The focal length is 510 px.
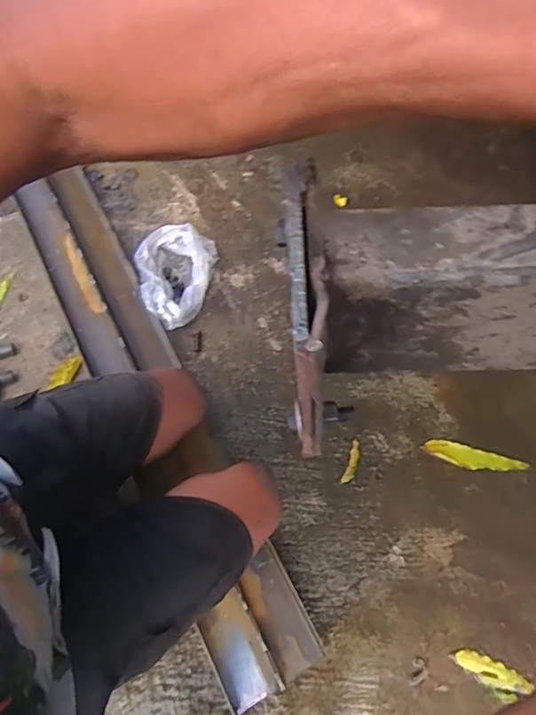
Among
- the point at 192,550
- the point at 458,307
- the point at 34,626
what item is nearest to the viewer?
the point at 458,307

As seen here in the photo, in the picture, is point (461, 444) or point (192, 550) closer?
point (192, 550)

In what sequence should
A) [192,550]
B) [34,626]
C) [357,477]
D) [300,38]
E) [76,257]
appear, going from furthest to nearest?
[76,257], [357,477], [192,550], [34,626], [300,38]

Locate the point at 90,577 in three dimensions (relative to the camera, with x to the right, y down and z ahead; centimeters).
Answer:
(-19.4, 24.2, 55.8)

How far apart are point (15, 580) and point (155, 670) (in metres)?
0.50

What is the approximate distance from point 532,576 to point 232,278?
0.76 m

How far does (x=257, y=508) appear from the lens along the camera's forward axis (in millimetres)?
678

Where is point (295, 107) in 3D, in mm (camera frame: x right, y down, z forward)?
(10, -92, 188)

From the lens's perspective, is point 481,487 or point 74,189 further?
point 74,189

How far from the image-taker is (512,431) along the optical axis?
3.153 feet

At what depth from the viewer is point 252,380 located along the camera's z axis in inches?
37.24

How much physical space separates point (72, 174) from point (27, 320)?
31.2 centimetres

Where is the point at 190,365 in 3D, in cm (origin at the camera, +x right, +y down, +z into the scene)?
(-14.4, 1.4, 94.5)

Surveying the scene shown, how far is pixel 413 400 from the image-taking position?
0.97m

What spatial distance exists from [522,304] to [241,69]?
17.4cm

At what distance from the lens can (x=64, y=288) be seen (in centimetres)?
97.8

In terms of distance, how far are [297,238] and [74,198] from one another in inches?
35.09

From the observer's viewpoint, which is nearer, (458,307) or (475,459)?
(458,307)

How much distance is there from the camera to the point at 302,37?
0.17m

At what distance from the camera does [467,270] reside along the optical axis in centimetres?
24.2

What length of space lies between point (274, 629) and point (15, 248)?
83.3cm

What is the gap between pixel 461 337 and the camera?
286 millimetres

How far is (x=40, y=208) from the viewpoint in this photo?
100.8cm
